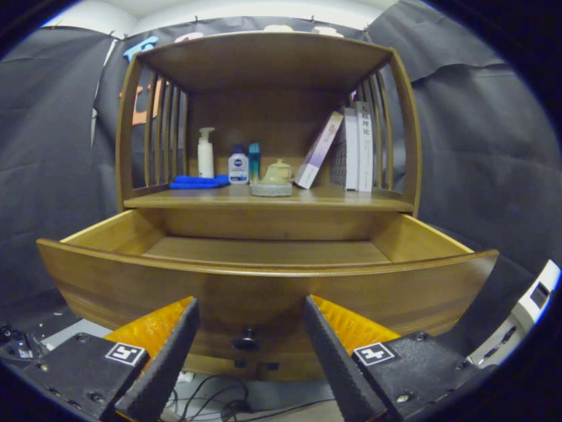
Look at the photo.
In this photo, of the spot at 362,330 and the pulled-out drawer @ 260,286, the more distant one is the pulled-out drawer @ 260,286.
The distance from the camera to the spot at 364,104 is 18.3 inches.
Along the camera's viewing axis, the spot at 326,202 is 13.9 inches out.
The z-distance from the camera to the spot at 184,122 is 23.5 inches.
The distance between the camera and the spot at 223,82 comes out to 20.4 inches.
